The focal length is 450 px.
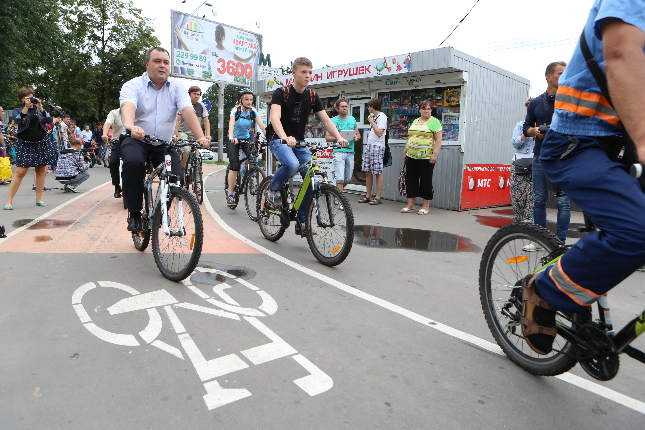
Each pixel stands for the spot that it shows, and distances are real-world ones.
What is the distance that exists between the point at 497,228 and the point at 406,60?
384 centimetres

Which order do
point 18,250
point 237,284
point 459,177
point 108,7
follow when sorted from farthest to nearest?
point 108,7
point 459,177
point 18,250
point 237,284

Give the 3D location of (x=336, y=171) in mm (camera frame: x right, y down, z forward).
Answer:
(292, -914, 9562)

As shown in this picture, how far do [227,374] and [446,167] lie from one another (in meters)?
7.53

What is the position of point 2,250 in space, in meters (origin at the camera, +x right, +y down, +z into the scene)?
(-3.38, 0.38, 4.77)

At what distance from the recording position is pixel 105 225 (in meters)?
6.38

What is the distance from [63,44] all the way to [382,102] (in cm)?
2525

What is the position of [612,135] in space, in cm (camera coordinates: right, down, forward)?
(120, -33, 186)

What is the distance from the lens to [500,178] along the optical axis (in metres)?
9.66

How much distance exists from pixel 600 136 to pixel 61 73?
4117 centimetres

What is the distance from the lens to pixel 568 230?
7035mm

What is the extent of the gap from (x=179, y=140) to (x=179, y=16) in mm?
22257

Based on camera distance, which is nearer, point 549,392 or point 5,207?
point 549,392

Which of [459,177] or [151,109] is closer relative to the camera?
[151,109]

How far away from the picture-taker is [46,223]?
20.9 ft

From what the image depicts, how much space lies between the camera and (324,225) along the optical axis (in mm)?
4562

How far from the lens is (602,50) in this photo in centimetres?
177

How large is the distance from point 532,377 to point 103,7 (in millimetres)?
42906

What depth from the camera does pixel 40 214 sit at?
7.08 m

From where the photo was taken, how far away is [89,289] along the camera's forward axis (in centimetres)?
362

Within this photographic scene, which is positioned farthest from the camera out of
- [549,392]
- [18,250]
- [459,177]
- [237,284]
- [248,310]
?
[459,177]

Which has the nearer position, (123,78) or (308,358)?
(308,358)

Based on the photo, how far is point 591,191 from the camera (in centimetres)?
184
